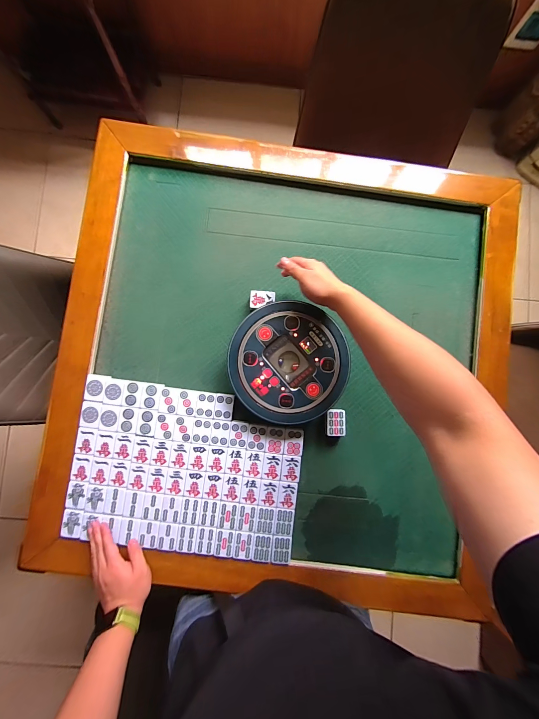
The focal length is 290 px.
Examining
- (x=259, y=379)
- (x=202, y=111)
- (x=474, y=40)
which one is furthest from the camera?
(x=202, y=111)

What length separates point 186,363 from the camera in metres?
0.599

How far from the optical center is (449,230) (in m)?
0.639

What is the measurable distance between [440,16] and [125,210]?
75.2 cm

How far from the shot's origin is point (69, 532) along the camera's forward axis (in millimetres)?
546

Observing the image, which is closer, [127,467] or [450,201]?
[127,467]

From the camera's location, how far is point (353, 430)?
1.961 ft

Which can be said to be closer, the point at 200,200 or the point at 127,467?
the point at 127,467

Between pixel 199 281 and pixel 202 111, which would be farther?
pixel 202 111

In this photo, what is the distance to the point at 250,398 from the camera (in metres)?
0.532

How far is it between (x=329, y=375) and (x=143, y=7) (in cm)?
162.9

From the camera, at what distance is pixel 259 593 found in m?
0.501

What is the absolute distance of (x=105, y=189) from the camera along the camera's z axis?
0.586 meters

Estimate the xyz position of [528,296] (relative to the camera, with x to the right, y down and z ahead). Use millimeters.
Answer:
(1200, -292, 1320)

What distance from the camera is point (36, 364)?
0.686 m

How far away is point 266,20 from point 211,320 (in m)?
1.410

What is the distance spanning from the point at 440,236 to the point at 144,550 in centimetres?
89.0

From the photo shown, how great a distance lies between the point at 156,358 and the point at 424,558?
2.204 feet

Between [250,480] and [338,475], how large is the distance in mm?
181

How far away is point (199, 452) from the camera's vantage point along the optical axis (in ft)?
1.843

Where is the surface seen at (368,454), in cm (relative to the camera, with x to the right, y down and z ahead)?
(20.9, 19.9, 59.9)

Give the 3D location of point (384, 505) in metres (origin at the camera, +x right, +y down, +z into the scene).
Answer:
(0.236, 0.300, 0.585)

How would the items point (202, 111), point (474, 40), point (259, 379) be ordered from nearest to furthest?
1. point (259, 379)
2. point (474, 40)
3. point (202, 111)
